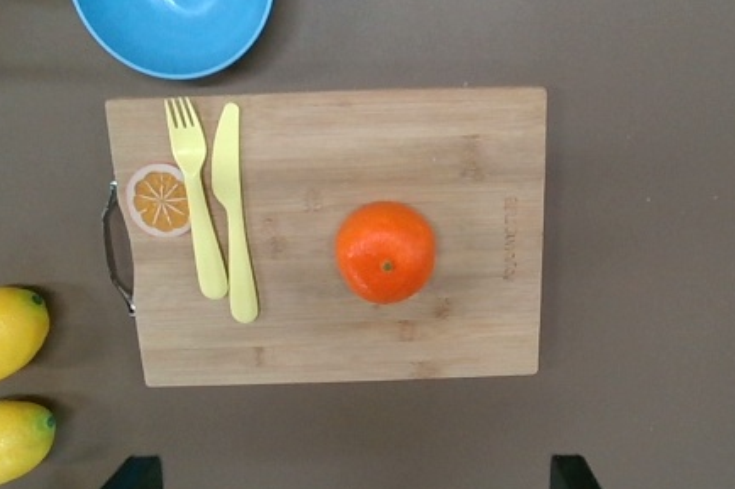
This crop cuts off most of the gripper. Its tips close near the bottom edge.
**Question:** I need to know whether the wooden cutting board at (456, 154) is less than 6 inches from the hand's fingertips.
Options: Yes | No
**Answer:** No

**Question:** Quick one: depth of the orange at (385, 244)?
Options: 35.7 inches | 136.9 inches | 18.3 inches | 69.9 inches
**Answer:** 18.3 inches

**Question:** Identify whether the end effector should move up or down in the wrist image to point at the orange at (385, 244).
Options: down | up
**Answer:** up

